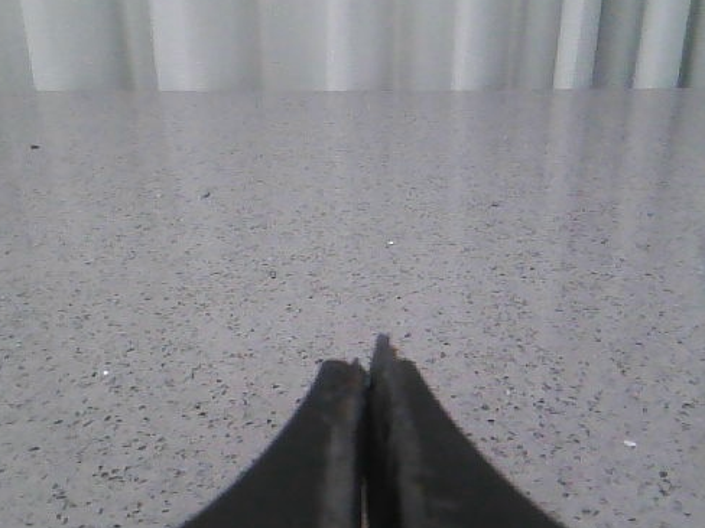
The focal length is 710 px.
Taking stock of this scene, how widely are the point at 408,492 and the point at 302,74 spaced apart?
70.6cm

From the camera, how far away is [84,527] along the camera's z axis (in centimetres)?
20.7

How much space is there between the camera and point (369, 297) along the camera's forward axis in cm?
32.7

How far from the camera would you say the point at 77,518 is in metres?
0.210

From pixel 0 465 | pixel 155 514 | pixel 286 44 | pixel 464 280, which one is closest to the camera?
pixel 155 514

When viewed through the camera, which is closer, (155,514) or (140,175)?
(155,514)

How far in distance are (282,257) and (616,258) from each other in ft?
0.564

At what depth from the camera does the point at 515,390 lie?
262 mm

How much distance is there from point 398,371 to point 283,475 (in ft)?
0.120

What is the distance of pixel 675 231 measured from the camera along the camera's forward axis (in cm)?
39.1

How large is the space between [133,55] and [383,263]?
505mm

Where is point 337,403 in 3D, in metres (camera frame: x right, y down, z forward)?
(-0.002, 0.020, 0.102)

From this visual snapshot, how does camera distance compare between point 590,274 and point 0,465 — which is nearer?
point 0,465

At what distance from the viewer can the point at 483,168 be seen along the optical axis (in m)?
0.500

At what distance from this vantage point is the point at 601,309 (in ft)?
1.031

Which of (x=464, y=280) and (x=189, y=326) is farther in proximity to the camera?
(x=464, y=280)

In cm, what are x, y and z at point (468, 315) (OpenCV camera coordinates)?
(5.1, 2.3, 31.1)

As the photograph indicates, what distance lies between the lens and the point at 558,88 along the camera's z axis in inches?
29.09

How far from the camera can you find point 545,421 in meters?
0.244

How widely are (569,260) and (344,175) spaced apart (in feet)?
0.604

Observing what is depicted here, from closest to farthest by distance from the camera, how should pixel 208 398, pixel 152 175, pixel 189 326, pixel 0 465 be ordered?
1. pixel 0 465
2. pixel 208 398
3. pixel 189 326
4. pixel 152 175

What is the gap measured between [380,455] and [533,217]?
33.4cm

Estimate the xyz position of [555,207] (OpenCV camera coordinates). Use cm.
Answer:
(12.3, -3.5, 42.8)
